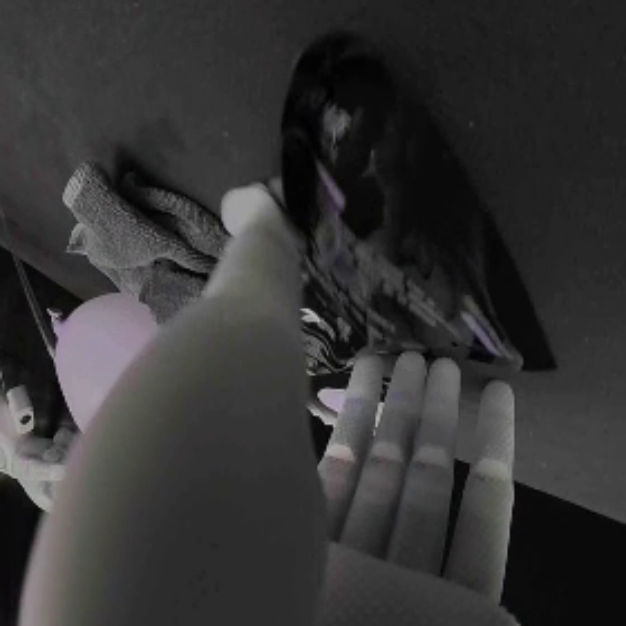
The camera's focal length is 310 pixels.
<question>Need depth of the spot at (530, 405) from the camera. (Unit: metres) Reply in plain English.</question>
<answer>The range from the camera to the spot at (530, 405) is 0.155 m.</answer>
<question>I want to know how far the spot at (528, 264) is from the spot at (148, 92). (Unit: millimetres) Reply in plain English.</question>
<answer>The Euclidean distance from the spot at (528, 264) to the spot at (148, 92) measures 138 mm.</answer>
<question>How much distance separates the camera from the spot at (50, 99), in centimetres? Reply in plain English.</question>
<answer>The camera is separated from the spot at (50, 99) by 10.3 cm.</answer>
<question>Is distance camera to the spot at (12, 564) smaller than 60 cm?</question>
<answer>no</answer>
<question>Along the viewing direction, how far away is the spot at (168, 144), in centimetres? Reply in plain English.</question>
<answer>The camera sees the spot at (168, 144) at a depth of 11.4 cm.</answer>
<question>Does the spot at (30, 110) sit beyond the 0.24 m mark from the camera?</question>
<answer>no</answer>
